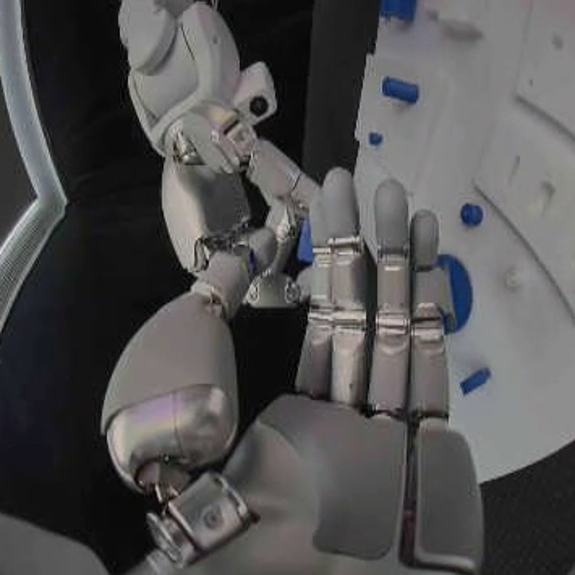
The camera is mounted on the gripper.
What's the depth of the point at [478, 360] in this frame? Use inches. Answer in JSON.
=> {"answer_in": 5.6}
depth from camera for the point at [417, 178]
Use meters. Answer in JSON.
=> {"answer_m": 0.192}
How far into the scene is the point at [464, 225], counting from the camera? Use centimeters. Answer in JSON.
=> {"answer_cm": 14.8}
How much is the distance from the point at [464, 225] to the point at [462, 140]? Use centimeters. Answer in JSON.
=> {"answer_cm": 5.9}
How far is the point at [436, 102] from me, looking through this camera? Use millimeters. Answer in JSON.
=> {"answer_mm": 142}
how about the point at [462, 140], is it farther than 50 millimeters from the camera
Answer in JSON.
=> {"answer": true}
